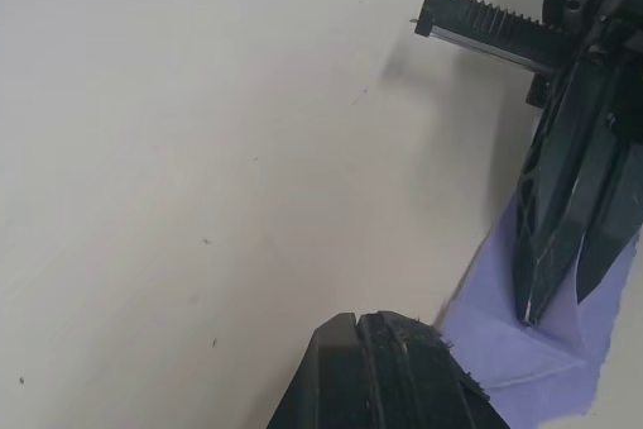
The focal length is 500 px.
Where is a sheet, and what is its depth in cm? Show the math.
Pixel: (518, 351)
Edge pixels: (450, 299), (608, 351)
Size in pixels = sqrt((608 - 450)^2 + (351 - 299)^2) = 166 px
Physical size: about 4.4 cm
Distance = focal length * physical size / size in pixels = 500 * 4.4 / 166 = 13.3 cm
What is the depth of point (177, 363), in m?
0.118
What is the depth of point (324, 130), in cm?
15.8
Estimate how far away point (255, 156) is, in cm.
15.1
